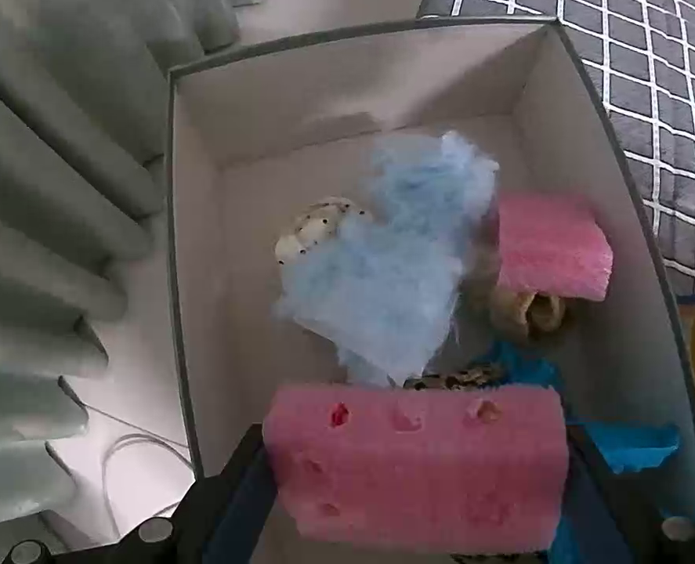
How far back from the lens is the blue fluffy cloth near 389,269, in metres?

0.201 metres.

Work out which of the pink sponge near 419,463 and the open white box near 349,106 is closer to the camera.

The pink sponge.

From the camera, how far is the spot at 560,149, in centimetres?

24.8 centimetres.

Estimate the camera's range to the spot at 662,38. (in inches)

13.1 inches.

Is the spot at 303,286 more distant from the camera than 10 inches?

No.

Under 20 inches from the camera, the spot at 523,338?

Yes.

